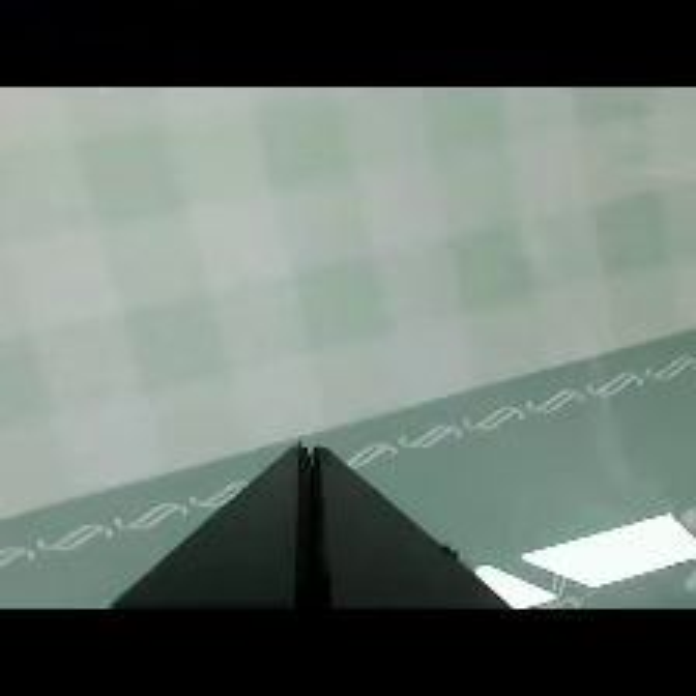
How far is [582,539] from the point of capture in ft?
1.32

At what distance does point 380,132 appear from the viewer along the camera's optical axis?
346 mm

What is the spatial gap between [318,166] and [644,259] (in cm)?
18.0

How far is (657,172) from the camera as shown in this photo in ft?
1.26

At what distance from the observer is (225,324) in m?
0.34

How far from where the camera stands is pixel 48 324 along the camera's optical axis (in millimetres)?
321

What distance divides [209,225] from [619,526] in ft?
0.89

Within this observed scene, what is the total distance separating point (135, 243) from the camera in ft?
1.07

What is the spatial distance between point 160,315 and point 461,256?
0.15 metres

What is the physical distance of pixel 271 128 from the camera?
0.33 m

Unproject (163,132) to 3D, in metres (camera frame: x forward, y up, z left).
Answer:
(0.322, 0.098, 0.070)

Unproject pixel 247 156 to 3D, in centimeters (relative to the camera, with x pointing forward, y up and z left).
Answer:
(33.2, 9.1, 3.4)

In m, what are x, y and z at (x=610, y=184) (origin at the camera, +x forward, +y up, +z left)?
(0.380, 0.089, -0.146)

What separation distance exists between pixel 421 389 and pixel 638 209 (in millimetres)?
148

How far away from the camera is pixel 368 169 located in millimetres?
348

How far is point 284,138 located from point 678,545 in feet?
1.01

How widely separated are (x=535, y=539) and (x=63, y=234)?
27.9 cm

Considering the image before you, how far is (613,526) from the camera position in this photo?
1.330 ft
